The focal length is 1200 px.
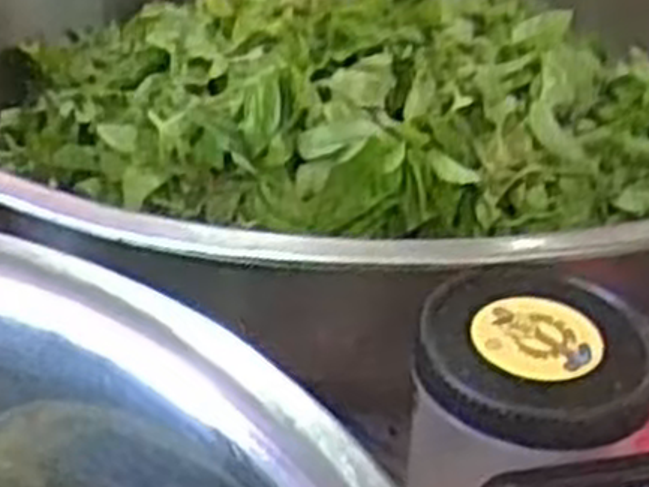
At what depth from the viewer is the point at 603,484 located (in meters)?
0.450

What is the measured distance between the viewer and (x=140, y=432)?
1.566ft

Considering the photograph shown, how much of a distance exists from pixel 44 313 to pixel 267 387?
0.331ft

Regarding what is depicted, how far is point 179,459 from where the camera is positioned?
0.469 meters

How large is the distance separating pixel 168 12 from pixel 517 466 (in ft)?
1.432

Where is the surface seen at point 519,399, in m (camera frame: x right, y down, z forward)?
(0.070, 0.058, 0.453)

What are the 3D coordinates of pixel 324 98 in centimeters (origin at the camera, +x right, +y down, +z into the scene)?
(-0.2, -7.5, 65.1)

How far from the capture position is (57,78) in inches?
34.73

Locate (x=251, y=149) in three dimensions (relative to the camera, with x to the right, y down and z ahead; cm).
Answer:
(-4.0, -4.9, 63.8)

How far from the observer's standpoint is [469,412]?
45.4cm

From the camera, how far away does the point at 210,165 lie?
0.639 meters

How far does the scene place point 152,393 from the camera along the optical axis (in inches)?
18.46

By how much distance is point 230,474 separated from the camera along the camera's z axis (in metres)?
0.452

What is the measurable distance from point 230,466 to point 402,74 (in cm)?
30.3

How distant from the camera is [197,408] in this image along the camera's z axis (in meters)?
0.458
